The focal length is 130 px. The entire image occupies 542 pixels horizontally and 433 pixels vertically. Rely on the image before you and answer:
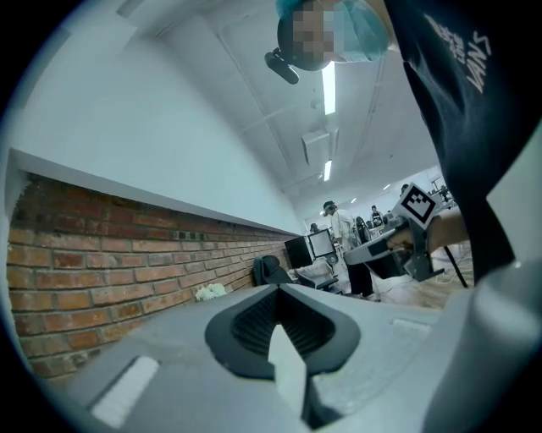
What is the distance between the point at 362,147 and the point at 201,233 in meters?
4.32

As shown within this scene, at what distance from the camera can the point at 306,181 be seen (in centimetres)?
393.0

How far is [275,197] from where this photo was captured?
238.8cm

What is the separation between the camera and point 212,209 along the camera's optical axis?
26.04 inches

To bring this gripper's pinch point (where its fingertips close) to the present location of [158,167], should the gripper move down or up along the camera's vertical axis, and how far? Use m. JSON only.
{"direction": "up", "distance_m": 0.266}

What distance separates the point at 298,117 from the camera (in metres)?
1.92

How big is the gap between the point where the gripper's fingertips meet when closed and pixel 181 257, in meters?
0.63

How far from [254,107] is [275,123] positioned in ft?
1.59

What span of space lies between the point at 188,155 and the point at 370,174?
495.3cm

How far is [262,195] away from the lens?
5.297ft

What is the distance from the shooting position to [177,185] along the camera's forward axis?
473mm

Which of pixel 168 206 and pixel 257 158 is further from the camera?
pixel 257 158

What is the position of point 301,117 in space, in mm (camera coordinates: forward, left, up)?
(1951, -515, 1879)

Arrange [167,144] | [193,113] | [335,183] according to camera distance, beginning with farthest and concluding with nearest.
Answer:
1. [335,183]
2. [193,113]
3. [167,144]

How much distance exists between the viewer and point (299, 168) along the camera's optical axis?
11.013 feet

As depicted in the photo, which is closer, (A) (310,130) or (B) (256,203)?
(B) (256,203)

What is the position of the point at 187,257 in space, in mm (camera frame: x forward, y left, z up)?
(558, 432, -188)

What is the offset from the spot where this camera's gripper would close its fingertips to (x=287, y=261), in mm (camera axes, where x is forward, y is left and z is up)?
(1979, -224, -649)

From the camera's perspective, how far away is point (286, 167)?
3155 mm

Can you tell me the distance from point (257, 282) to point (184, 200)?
2.504ft

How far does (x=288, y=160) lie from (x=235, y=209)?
2566mm

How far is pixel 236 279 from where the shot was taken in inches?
32.70

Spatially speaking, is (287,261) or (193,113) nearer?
(193,113)

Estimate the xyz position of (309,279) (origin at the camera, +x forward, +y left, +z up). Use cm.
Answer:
(135.5, -40.7, -67.9)

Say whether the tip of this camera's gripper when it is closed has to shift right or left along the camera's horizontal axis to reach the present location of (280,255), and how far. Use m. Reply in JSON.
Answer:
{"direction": "right", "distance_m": 0.098}

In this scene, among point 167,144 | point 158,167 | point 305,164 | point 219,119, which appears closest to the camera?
point 158,167

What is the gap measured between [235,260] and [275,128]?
7.613 feet
